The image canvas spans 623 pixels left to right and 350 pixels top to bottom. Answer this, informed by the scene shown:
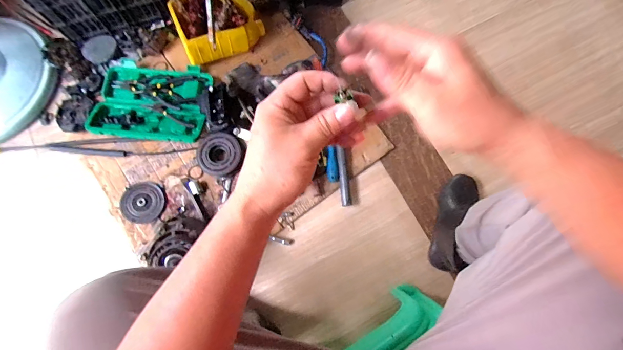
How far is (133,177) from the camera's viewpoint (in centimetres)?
82.5

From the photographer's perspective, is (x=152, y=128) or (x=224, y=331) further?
(x=152, y=128)

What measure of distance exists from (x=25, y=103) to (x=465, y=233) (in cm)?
121.7

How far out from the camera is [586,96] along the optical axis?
89.6 cm

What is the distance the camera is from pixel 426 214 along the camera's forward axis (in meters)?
0.790

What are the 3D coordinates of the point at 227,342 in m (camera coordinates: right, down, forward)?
(-0.072, 0.144, 0.264)

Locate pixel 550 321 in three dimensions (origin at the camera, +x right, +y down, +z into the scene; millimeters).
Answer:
(244, 150, 314)

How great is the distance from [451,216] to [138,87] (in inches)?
35.55

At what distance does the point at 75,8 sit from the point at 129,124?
14.57 inches

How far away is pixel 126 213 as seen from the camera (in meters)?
0.787

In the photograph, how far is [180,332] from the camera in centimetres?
23.0

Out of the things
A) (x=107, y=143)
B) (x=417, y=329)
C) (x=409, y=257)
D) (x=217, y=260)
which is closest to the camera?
(x=217, y=260)

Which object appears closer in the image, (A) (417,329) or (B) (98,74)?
(A) (417,329)

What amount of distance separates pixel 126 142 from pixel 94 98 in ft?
0.608

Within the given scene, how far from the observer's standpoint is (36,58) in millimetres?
949

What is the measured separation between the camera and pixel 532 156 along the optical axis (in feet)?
0.710

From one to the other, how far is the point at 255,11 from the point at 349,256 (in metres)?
0.776

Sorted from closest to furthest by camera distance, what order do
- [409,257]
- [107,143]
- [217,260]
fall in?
[217,260]
[409,257]
[107,143]

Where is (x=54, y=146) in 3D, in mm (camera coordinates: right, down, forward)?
(-723, -81, 865)

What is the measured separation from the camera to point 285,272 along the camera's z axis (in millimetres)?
752

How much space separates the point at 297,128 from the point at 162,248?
45.9 centimetres

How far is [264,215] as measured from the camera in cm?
25.8

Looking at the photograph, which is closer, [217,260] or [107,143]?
[217,260]
